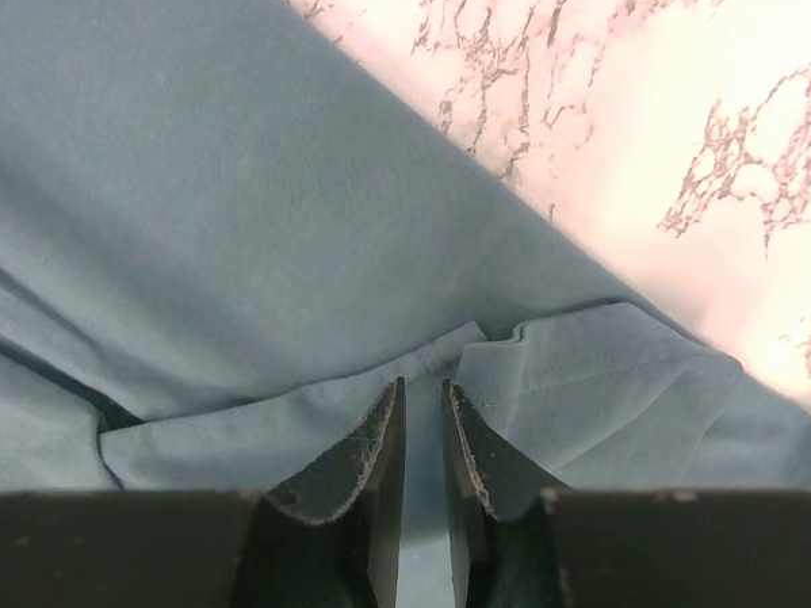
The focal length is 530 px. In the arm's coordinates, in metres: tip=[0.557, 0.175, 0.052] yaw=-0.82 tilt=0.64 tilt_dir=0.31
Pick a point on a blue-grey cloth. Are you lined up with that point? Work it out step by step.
Blue-grey cloth: at (244, 241)
Where the gripper would land if lowered straight down: (396, 360)
Offset right in the picture ≈ -0.044 m
Offset up in the picture ≈ 0.041 m
Picture right, in the arm's axes = (cos(yaw), sin(yaw)) = (cos(-0.82), sin(-0.82)) = (0.682, -0.731)
Picture up, in the arm's axes = (-sin(yaw), cos(yaw)) = (0.731, 0.682)
Move = offset right × picture right + offset up × picture up = -0.044 × (0.682, -0.731) + 0.041 × (0.731, 0.682) = (0.000, 0.060) m
New position = tip + move = (0.557, 0.175) + (0.000, 0.060) = (0.557, 0.235) m
Distance to move = √(0.000² + 0.060²) = 0.060 m
Lined up (within 0.02 m)? 0.060 ≥ 0.02, so no
